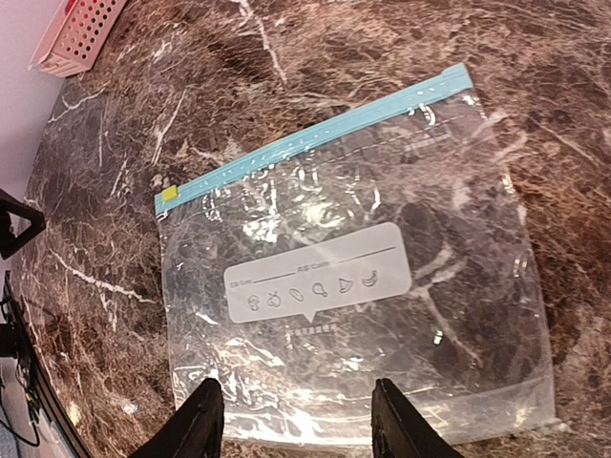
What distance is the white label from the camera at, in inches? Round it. 6 inches
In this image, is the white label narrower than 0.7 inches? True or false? false
